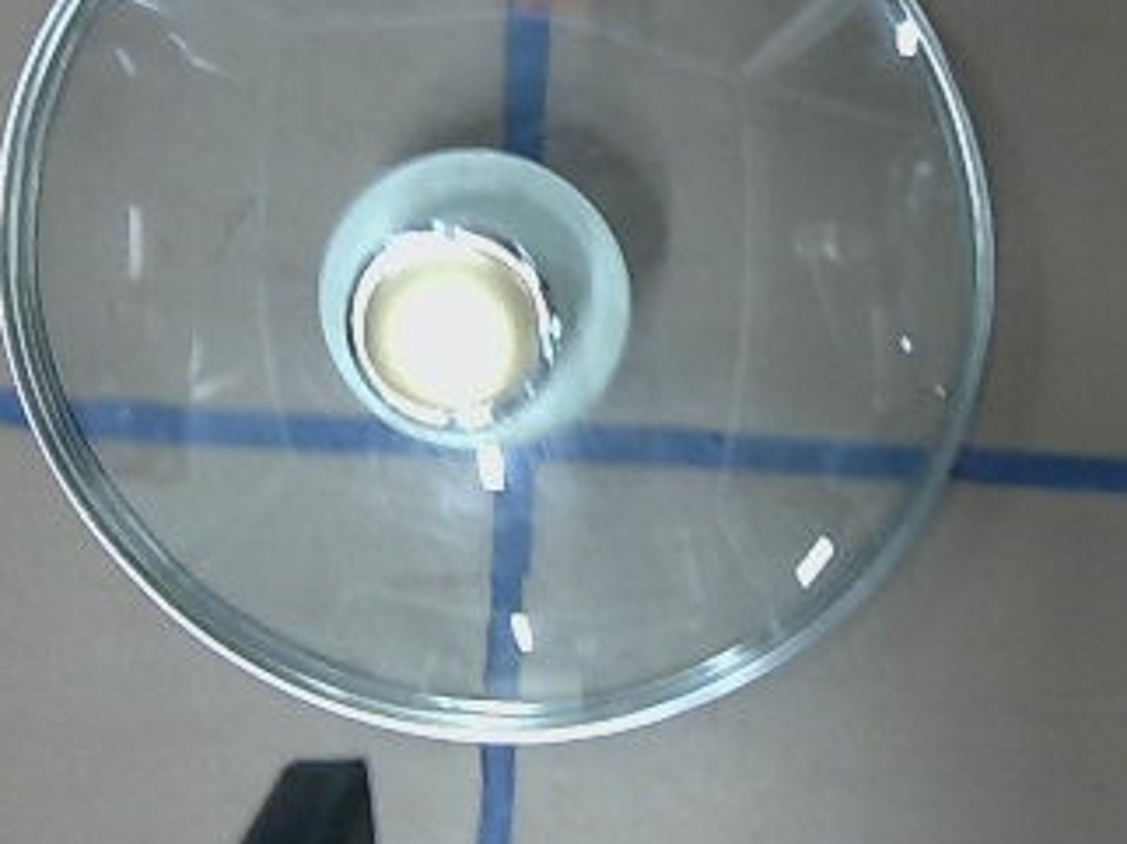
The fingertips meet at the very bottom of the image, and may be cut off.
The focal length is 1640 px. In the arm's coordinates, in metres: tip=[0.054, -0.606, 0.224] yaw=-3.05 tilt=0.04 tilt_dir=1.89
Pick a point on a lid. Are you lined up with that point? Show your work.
Lid: at (736, 327)
Where the gripper would land: (806, 323)
Gap right in the picture ≈ -0.017 m
Gap up in the picture ≈ 0.000 m
Picture right, in the arm's axes = (cos(yaw), sin(yaw)) = (cos(-3.05), sin(-3.05)) = (-0.996, -0.091)
Picture up, in the arm's axes = (-sin(yaw), cos(yaw)) = (0.091, -0.996)
Move = gap right · picture right + gap up · picture up = -0.017 · (-0.996, -0.091) + 0.000 · (0.091, -0.996) = (0.017, 0.002) m
New position = tip + move = (0.054, -0.606) + (0.017, 0.002) = (0.071, -0.604) m
Length of the move = √(0.017² + 0.002²) = 0.017 m
Lined up (within 0.02 m)? 0.017 < 0.02, so yes
